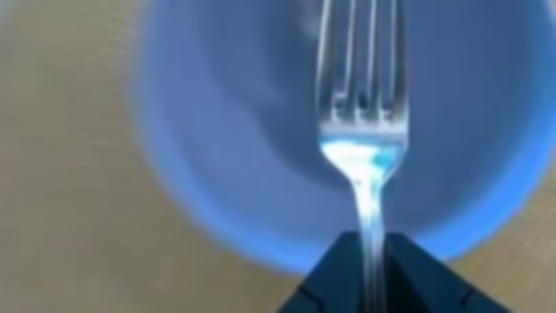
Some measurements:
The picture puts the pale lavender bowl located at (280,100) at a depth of 7.7 inches.
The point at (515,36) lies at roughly 6.4 inches from the camera.
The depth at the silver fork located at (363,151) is 4.7 inches.
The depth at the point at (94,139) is 9.1 inches.
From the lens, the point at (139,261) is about 8.5 inches away.
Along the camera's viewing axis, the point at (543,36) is 6.2 inches out.
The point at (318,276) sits 3.1 inches from the camera.
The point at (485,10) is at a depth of 6.6 inches.
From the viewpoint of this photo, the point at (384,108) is 5.0 inches away.
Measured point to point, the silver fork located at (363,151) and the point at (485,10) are 3.7 inches apart.
